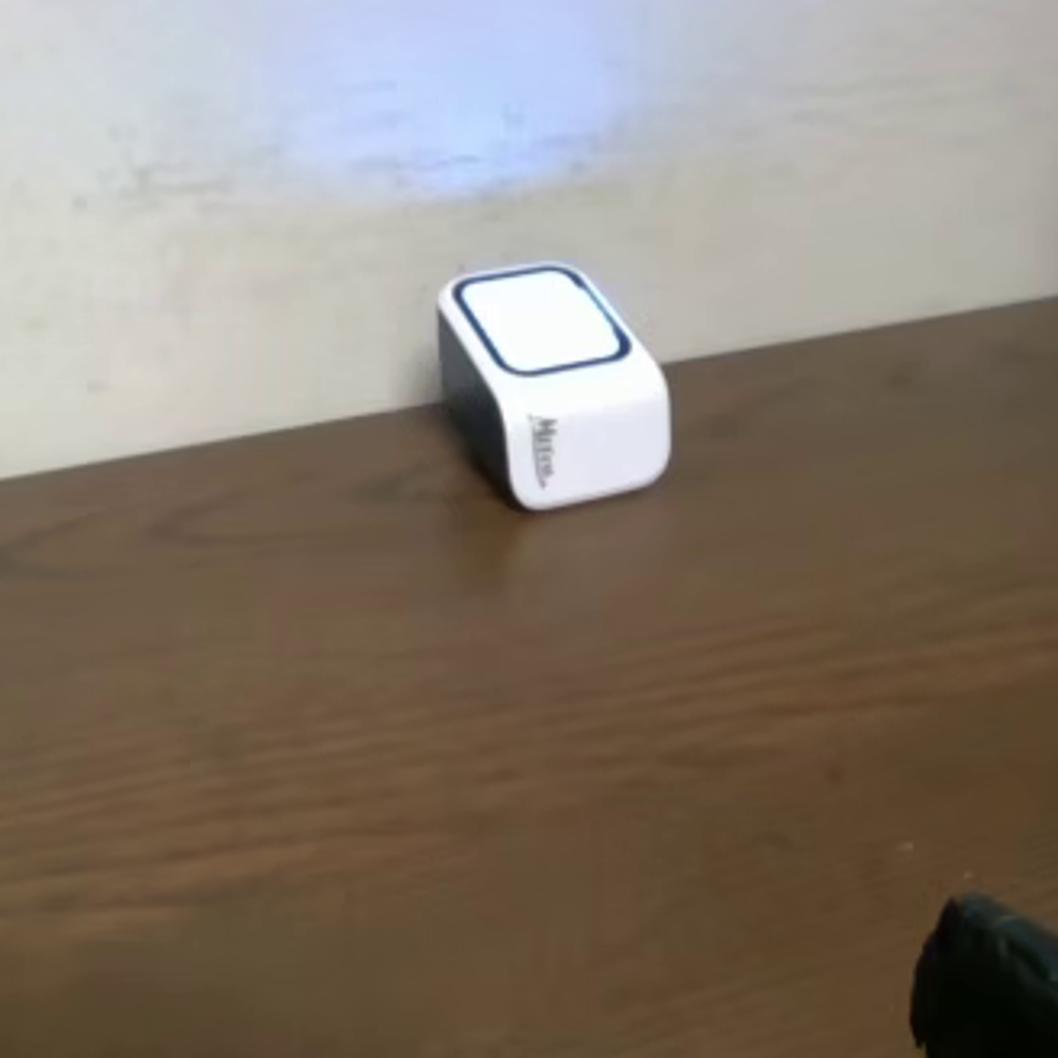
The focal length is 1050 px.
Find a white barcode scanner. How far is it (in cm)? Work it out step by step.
Location: (549, 375)
Edge pixels: (449, 404), (655, 363)
Span in the image = sqrt((655 - 449)^2 + (404 - 363)^2) = 210 px
Real span: about 10.6 cm
Depth = focal length * real span / span in the image = 1050 * 10.6 / 210 = 53.0 cm
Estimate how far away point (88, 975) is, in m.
0.299
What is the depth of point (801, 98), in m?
0.623
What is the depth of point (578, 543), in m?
0.490
